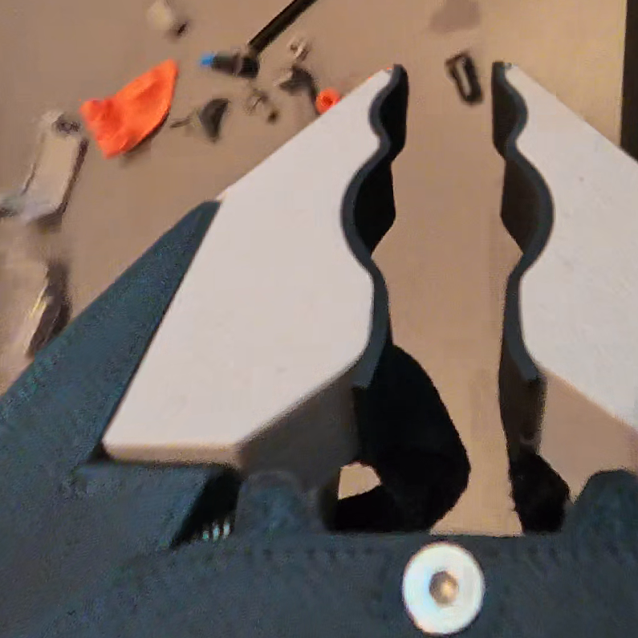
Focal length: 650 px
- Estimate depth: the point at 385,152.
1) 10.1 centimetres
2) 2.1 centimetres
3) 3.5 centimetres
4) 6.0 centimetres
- 1
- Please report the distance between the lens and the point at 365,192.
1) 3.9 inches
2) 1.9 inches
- 1
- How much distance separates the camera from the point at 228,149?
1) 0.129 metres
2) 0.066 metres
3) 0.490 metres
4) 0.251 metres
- 4
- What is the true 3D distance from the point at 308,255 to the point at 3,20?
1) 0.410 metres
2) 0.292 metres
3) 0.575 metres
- 2
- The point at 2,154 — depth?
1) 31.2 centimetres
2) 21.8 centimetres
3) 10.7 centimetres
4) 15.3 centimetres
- 1
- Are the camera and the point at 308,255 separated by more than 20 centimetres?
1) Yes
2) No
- 2
